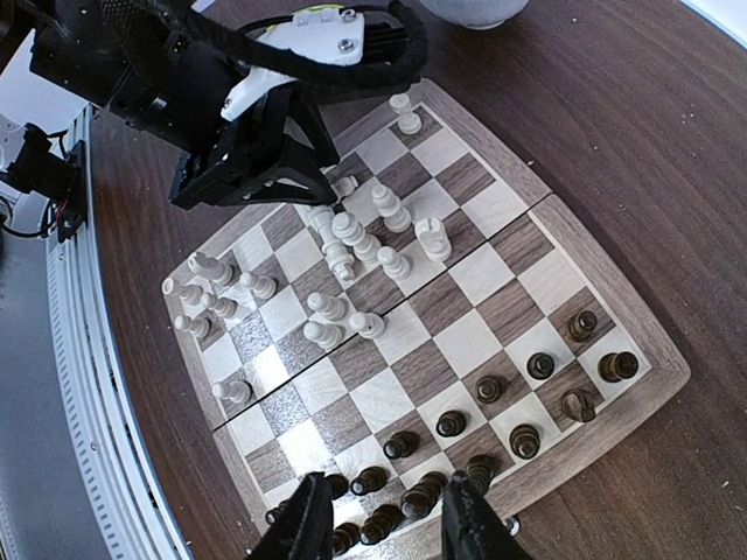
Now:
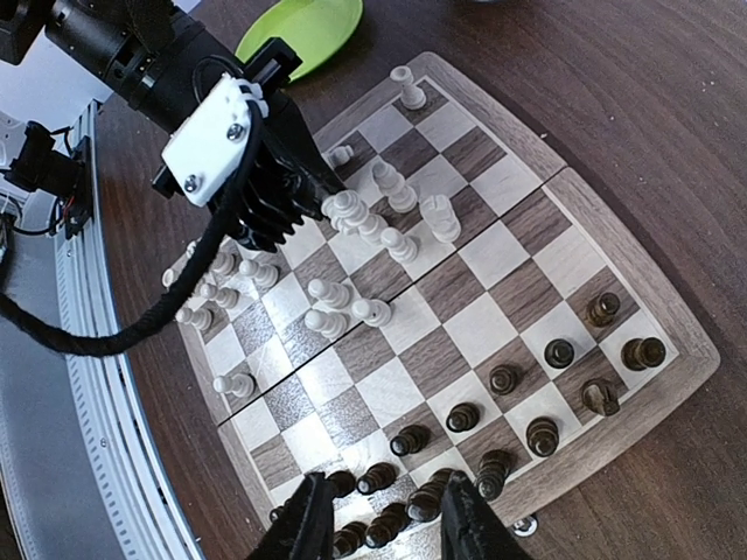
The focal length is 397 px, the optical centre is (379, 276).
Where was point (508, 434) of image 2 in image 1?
[492, 440]
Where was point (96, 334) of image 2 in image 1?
[87, 336]
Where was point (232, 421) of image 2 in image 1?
[228, 426]
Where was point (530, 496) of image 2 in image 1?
[513, 498]
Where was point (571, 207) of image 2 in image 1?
[554, 231]
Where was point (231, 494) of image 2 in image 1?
[223, 497]
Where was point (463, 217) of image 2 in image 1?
[454, 238]
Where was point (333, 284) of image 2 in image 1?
[330, 297]
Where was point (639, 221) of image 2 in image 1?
[617, 244]
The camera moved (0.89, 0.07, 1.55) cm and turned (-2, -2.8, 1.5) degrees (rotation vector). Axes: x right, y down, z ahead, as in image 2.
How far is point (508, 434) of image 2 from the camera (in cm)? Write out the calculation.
Match in image 1: (492, 440)
Lens distortion: too large to triangulate
Estimated depth ≈ 18.7 cm
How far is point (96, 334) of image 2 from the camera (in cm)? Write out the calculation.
Match in image 1: (87, 336)
Lens distortion: too large to triangulate
Estimated depth ≈ 37.4 cm
